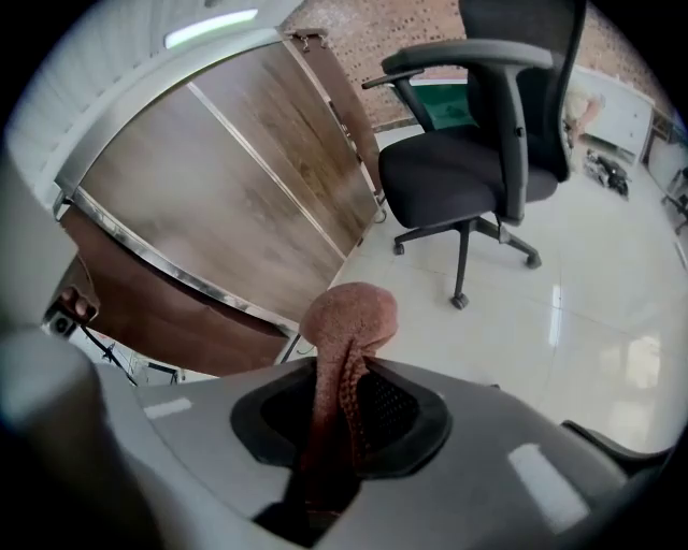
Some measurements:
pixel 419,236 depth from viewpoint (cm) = 71.8
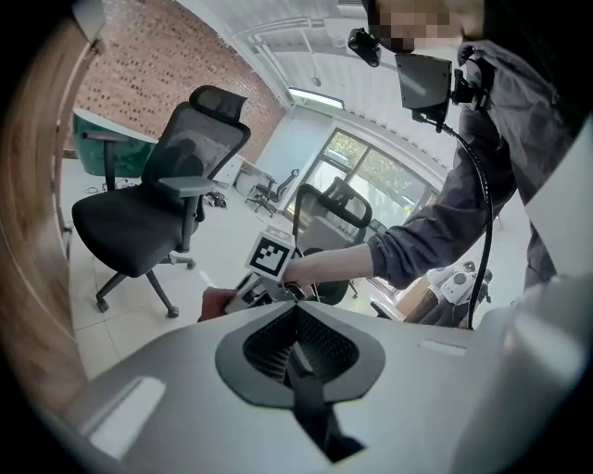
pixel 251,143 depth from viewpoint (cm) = 295.9
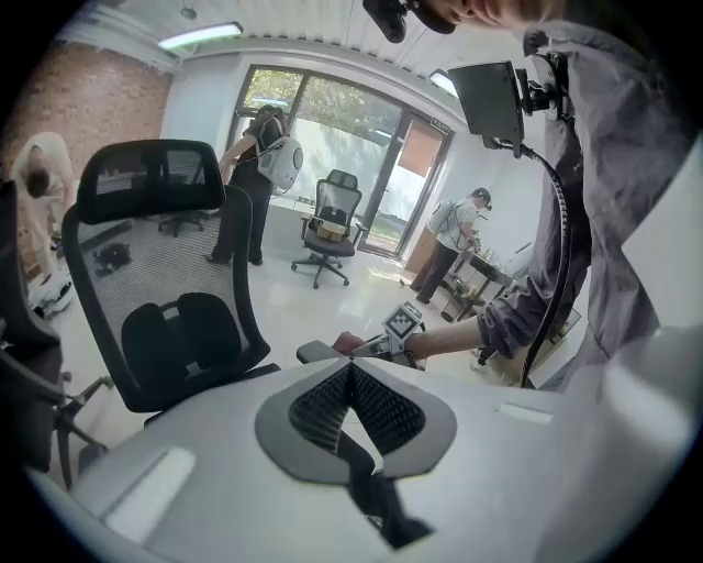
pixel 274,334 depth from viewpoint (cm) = 105.1
